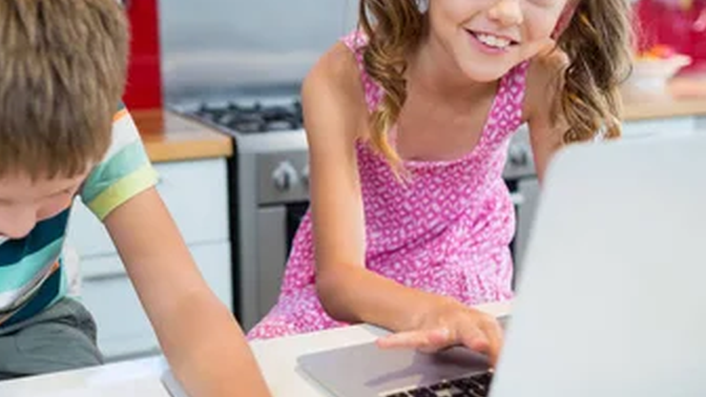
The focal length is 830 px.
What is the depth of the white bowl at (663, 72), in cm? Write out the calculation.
Endpoints: (633, 65), (689, 63)
True span ≈ 16.4 cm
Apparent span = sqrt((689 - 633)^2 + (65 - 63)^2) = 56 px
Distance = focal length * true span / apparent span = 830 * 16.4 / 56 = 243.1 cm
